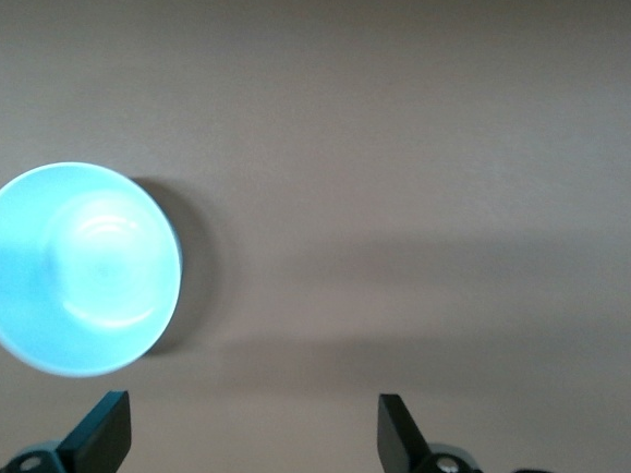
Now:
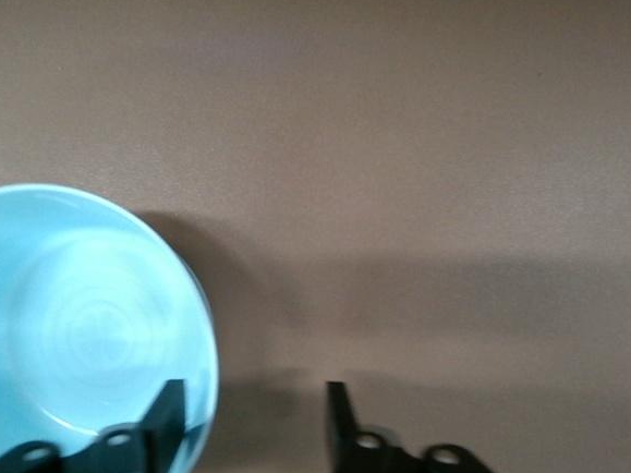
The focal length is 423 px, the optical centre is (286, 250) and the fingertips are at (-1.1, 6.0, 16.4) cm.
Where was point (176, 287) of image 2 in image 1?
[163, 230]
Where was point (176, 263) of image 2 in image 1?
[162, 212]
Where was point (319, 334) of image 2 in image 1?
[265, 275]
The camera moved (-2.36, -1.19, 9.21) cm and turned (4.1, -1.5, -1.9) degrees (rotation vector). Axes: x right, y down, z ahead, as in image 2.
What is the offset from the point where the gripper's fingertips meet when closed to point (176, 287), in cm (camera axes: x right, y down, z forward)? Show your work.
In image 1: (163, 230)
Lens distortion: small
Without the rotation = (163, 230) rotated by (-4.1, 1.5, 1.9) degrees = (175, 256)
Parallax in y = 256 - 287 = -31 px
Pixels from centre = 256 - 250 = 6 px
Depth = (focal length × move down - pixels from centre × move ahead) / parallax = (423 × (-1.19) - 6 × 9.21) / (-31) = (-503.37 - 55.26) / (-31) = -558.63 / (-31) = 18.0 cm
Right of the camera = (x - centre x) × depth / focal length = (176 - 286) × 18.0 / 423 = -4.7 cm
Down from the camera = (y - centre y) × depth / focal length = (287 - 250) × 18.0 / 423 = 1.6 cm
Offset = (right, down, depth) - fingertips = (-4.7, 1.6, 18.0) - (-1.1, 6.0, 16.4) = (-3.6, -4.4, 1.6) cm
Is that point where the fingertips would close? no
